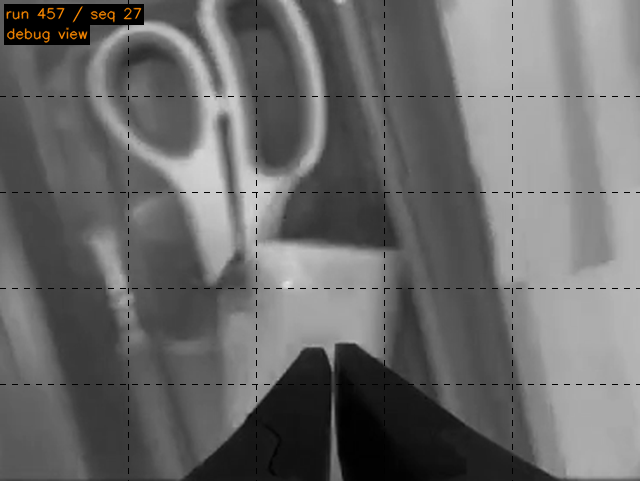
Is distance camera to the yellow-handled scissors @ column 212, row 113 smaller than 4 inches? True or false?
False.

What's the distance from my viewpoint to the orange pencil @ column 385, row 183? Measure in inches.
8.0 inches.

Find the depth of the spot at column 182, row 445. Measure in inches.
7.9 inches.

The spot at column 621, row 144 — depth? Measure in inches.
8.5 inches.

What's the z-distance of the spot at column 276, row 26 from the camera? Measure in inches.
7.4 inches.

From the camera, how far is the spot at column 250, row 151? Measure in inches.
7.4 inches.

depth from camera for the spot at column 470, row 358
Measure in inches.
8.4 inches.

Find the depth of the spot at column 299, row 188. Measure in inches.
7.8 inches.

